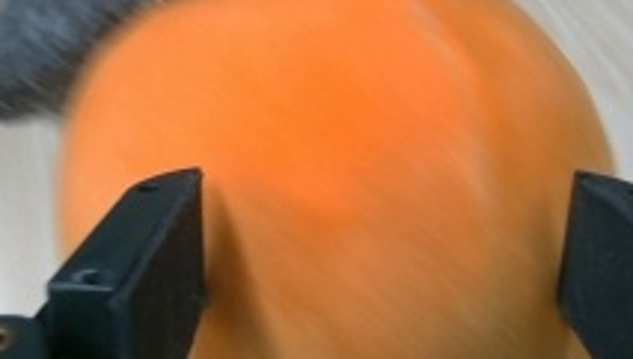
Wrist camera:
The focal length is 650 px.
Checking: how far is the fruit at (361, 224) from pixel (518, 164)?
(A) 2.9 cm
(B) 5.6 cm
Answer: A
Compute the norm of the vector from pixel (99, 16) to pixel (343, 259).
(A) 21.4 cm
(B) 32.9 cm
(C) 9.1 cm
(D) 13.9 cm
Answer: C
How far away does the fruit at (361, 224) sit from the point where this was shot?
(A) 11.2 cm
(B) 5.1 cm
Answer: A
